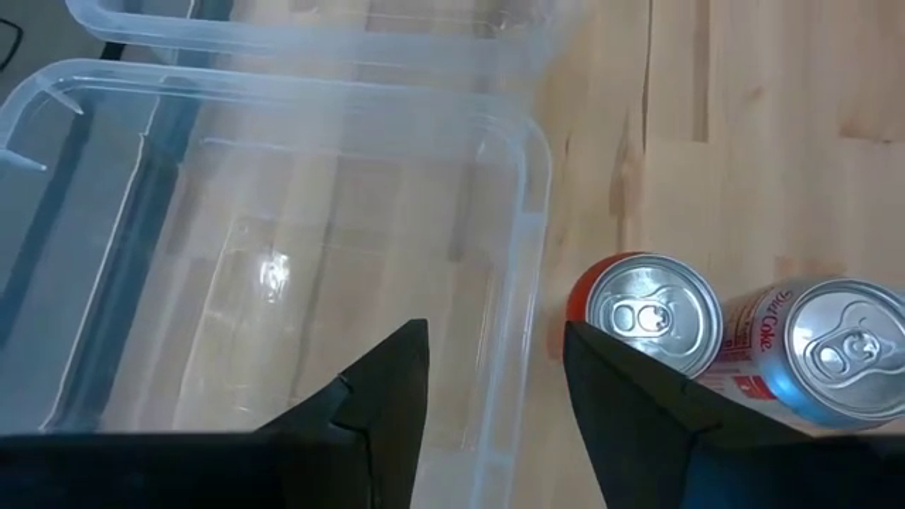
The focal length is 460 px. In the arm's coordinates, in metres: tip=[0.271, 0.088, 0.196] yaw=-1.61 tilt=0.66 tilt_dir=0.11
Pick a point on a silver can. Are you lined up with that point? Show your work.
Silver can: pixel (835, 347)
Where the gripper would land, going straight down: (504, 360)
Offset right in the image: about 0.129 m
Offset up in the image: about 0.005 m
Image right, in the arm's axes = (cos(yaw), sin(yaw)) = (cos(-1.61), sin(-1.61)) = (-0.039, -0.999)
Image up, in the arm's axes = (-sin(yaw), cos(yaw)) = (0.999, -0.039)
Move = offset right * image right + offset up * image up = 0.129 * (-0.039, -0.999) + 0.005 * (0.999, -0.039) = (0.000, -0.129) m
Target = tip + move = (0.271, 0.088) + (0.000, -0.129) = (0.271, -0.041) m
Length of the move = sqrt(0.000^2 + (-0.129)^2) = 0.129 m
Lined up (within 0.02 m)? 0.129 >= 0.02, so no
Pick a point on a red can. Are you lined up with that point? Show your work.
Red can: pixel (644, 314)
Where the gripper would land, going straight down: (504, 360)
Offset right in the image: about 0.057 m
Offset up in the image: about 0.019 m
Image right, in the arm's axes = (cos(yaw), sin(yaw)) = (cos(-1.61), sin(-1.61)) = (-0.039, -0.999)
Image up, in the arm's axes = (-sin(yaw), cos(yaw)) = (0.999, -0.039)
Move = offset right * image right + offset up * image up = 0.057 * (-0.039, -0.999) + 0.019 * (0.999, -0.039) = (0.017, -0.058) m
Target = tip + move = (0.271, 0.088) + (0.017, -0.058) = (0.288, 0.030) m
Length of the move = sqrt(0.017^2 + (-0.058)^2) = 0.060 m
Lined up (within 0.02 m)? 0.060 >= 0.02, so no
